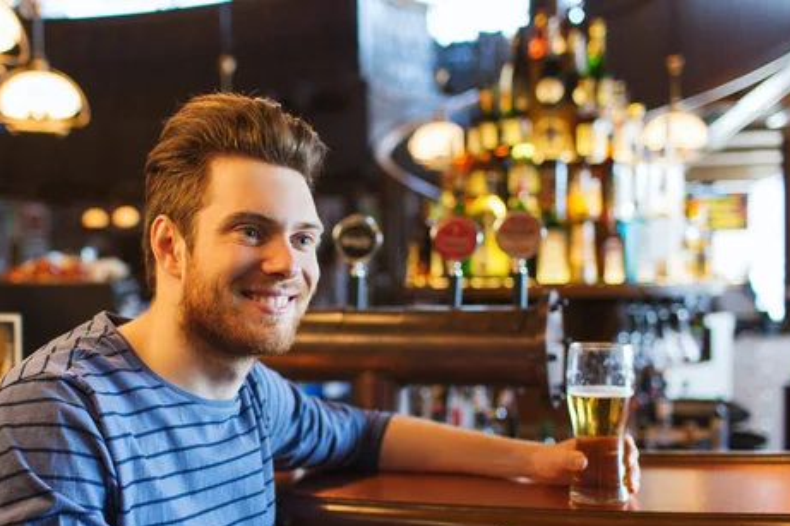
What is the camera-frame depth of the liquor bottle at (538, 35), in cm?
431.6
